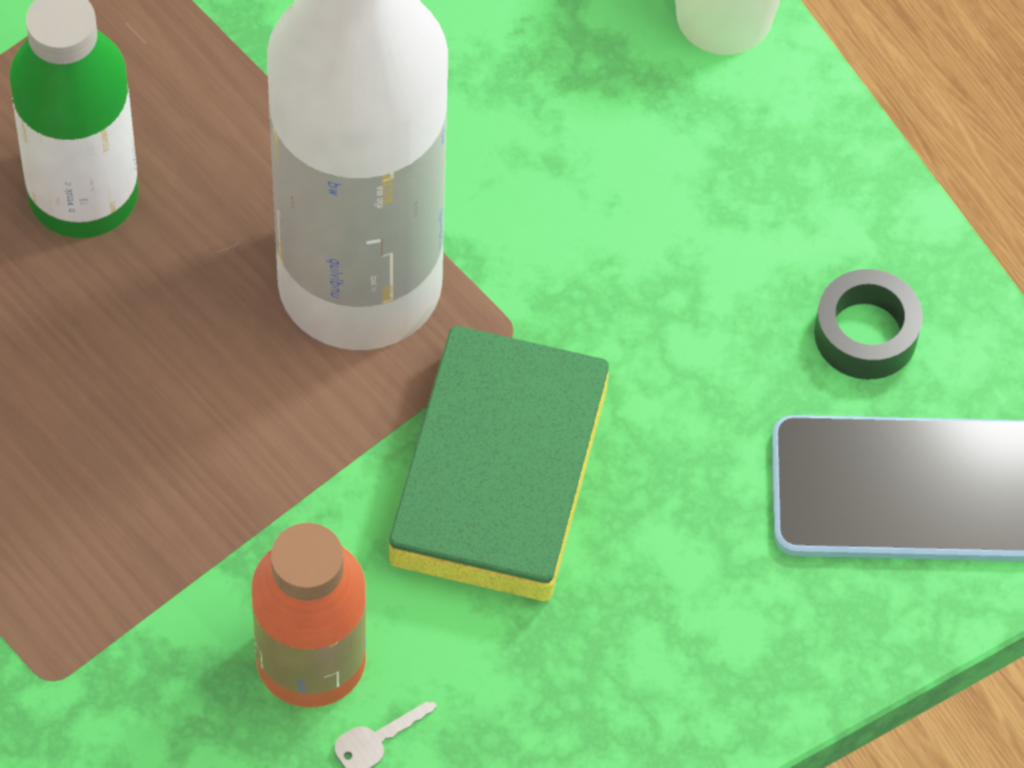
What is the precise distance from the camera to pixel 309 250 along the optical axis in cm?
172.9

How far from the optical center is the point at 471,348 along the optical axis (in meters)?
1.77

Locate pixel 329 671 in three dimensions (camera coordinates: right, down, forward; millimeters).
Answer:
(-78, 123, 1680)

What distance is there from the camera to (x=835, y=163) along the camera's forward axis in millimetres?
1851

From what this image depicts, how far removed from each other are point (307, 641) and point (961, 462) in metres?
0.32

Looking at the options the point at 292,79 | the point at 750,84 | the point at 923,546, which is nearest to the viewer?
the point at 292,79

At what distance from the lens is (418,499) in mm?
1732

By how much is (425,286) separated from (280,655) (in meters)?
0.20

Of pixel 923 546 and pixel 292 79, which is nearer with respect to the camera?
pixel 292 79

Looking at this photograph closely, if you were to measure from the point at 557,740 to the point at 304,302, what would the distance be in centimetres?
23.3

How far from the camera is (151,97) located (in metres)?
1.86

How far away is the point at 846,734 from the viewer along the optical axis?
171.3 cm

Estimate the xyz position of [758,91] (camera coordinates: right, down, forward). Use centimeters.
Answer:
(11.7, -13.9, 186.9)

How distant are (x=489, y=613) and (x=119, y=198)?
0.26 m

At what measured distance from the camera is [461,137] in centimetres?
185.2

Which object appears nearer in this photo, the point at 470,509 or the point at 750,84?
the point at 470,509

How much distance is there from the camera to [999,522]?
1.75 meters
